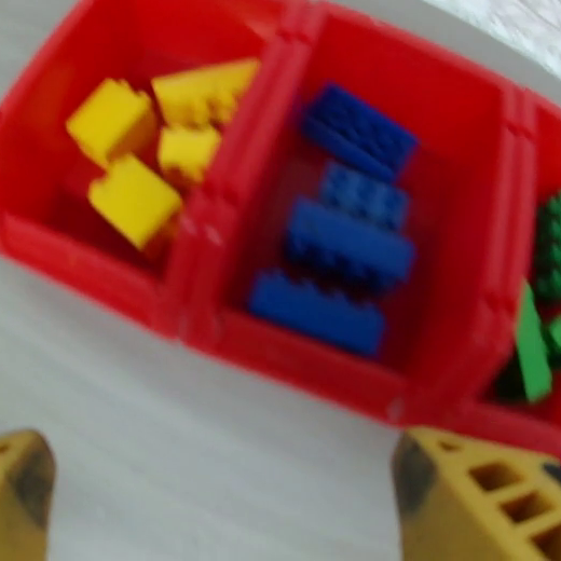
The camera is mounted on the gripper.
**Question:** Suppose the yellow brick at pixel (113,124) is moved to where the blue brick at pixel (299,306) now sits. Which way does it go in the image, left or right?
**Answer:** Right.

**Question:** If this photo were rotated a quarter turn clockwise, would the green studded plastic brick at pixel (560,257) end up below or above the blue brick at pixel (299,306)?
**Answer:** Below.

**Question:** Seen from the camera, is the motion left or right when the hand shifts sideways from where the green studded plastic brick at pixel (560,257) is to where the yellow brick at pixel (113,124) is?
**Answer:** Left.

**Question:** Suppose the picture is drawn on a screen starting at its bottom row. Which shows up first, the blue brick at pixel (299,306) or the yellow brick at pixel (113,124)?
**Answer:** The blue brick.

